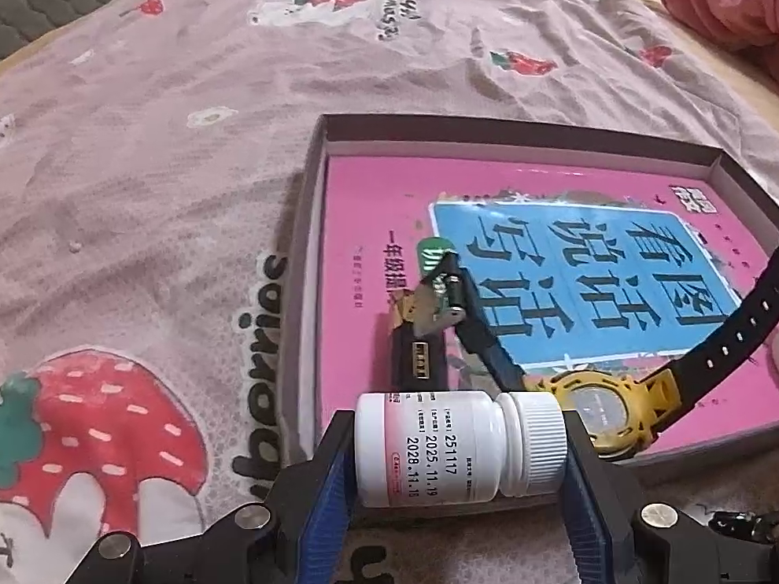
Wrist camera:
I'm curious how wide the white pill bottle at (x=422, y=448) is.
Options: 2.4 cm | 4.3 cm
2.4 cm
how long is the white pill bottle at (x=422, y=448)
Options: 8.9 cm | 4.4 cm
4.4 cm
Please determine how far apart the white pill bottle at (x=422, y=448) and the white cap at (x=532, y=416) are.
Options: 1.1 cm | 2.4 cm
2.4 cm
